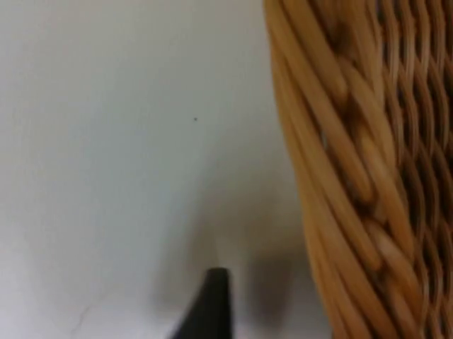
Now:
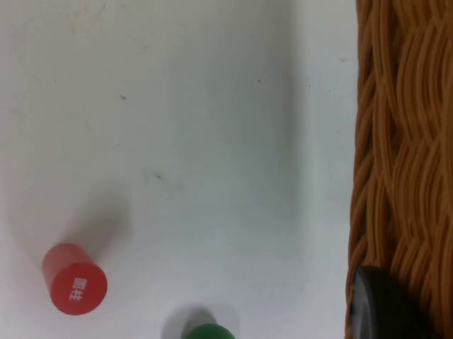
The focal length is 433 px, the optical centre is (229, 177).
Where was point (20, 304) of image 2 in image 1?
out of view
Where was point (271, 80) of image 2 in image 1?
out of view
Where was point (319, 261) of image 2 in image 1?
out of view
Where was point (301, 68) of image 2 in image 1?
out of view
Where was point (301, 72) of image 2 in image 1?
out of view
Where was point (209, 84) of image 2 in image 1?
out of view
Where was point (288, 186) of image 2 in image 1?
out of view
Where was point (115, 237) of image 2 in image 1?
out of view
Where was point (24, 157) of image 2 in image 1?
out of view
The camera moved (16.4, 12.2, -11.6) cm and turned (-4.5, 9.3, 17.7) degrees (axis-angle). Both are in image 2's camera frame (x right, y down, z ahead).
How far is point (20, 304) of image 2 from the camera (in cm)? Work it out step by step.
Same point in image 1: out of view, so can't triangulate
Estimated depth ≈ 27.2 cm
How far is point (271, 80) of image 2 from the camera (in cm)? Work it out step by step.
Same point in image 1: out of view, so can't triangulate
Estimated depth ≈ 35.5 cm
